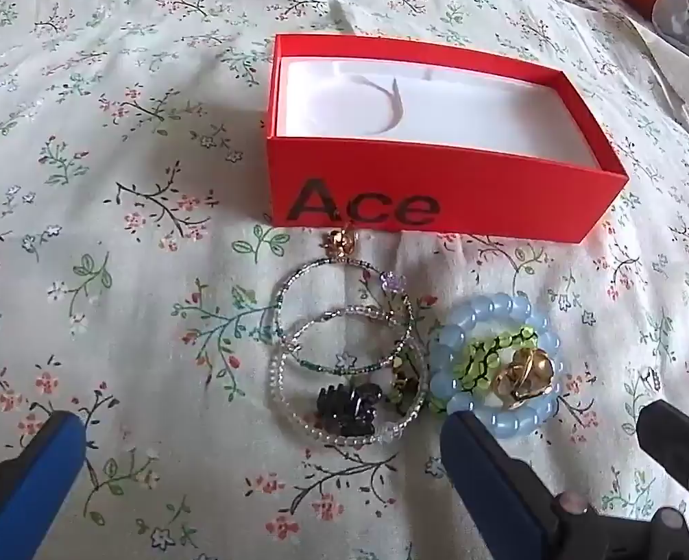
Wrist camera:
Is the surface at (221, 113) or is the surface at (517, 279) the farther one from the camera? the surface at (221, 113)
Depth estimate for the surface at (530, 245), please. 21.7 cm
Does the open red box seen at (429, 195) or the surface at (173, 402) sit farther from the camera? the open red box seen at (429, 195)
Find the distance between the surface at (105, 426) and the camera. 14.2 cm
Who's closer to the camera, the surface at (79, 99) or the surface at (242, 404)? the surface at (242, 404)
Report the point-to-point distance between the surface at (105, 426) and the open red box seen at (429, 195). 17.2 cm
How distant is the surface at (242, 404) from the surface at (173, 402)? 2.8 cm
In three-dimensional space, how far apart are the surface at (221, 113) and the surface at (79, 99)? 11.0 cm
